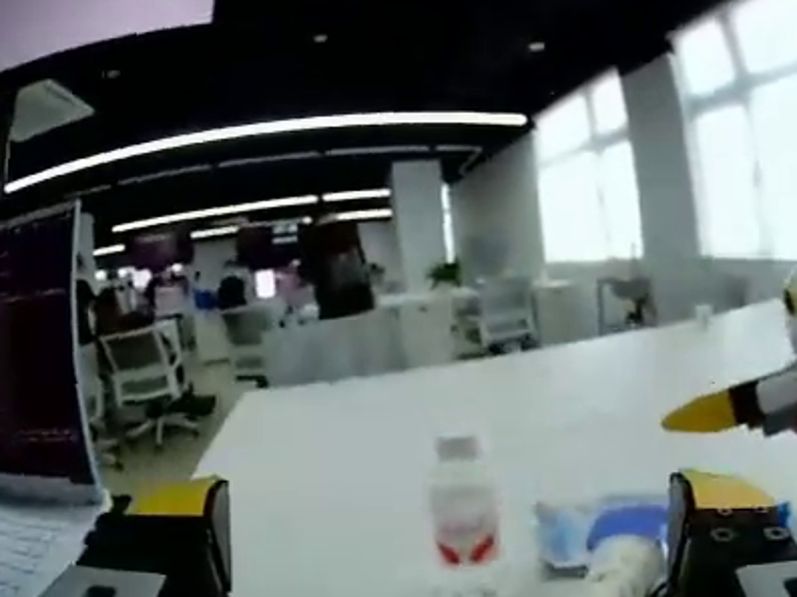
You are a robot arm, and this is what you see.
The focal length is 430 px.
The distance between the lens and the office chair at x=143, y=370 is 2312 millimetres.
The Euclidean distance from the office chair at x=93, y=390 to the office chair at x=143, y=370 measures 475 millimetres.
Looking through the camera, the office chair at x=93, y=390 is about 2185 millimetres away.
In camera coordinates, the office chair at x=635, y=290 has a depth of 2866 millimetres.
